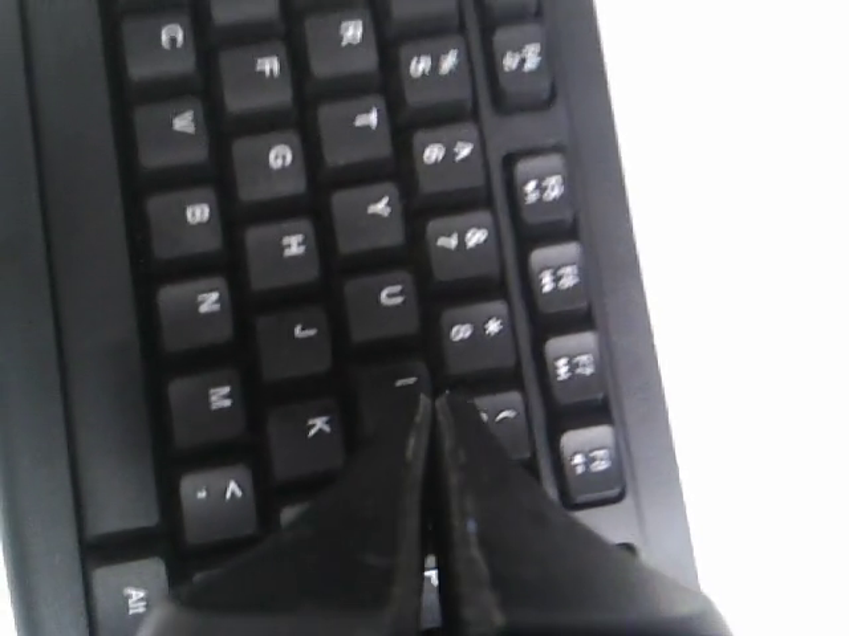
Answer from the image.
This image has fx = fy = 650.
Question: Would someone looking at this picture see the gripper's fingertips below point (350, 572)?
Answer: No.

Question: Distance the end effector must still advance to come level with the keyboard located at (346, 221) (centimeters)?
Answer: Looking down the gripper's axis, the fingertips are behind the keyboard located at (346, 221) by 3.3 centimeters.

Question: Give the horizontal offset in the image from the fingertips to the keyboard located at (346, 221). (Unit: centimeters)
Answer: Measured sideways from the fingers, the position of the keyboard located at (346, 221) is 1.7 centimeters to the left.

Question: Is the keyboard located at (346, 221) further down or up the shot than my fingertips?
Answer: In the shot, the keyboard located at (346, 221) appears further up.

